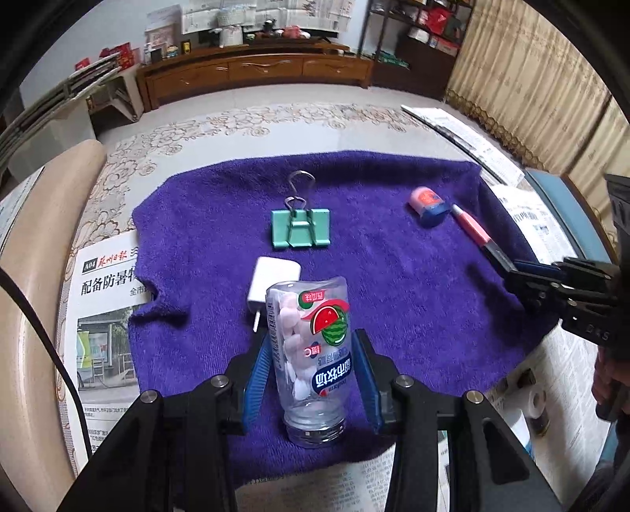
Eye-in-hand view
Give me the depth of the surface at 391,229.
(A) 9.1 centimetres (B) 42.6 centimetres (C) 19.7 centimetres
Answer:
C
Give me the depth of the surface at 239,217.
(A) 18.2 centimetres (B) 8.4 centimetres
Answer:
A
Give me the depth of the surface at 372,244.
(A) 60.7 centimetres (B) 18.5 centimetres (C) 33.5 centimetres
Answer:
B
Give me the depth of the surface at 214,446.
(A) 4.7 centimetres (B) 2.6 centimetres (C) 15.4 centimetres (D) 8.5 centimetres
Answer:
A
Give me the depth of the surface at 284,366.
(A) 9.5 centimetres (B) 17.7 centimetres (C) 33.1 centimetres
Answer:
A
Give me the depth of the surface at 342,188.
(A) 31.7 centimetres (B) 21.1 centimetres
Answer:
B
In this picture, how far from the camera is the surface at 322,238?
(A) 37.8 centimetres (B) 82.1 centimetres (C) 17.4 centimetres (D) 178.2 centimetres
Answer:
C
